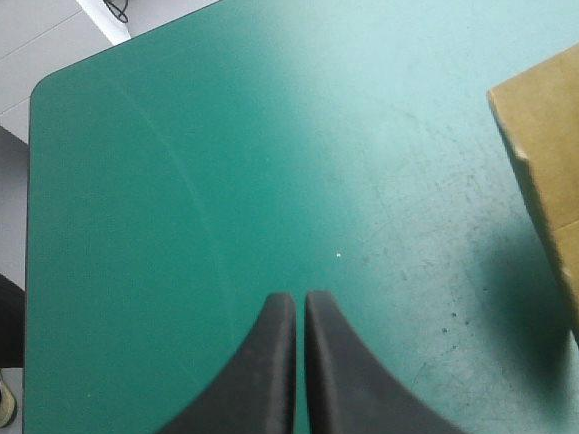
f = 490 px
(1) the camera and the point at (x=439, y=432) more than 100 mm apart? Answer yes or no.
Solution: no
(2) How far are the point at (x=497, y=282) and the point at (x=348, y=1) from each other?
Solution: 323 mm
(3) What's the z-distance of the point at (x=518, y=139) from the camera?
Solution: 233 mm
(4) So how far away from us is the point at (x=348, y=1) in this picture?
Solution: 511 mm
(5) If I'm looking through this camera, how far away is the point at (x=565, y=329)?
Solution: 342 mm
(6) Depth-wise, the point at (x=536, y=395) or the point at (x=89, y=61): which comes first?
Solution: the point at (x=536, y=395)
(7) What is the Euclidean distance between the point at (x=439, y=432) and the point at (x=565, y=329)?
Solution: 328 mm
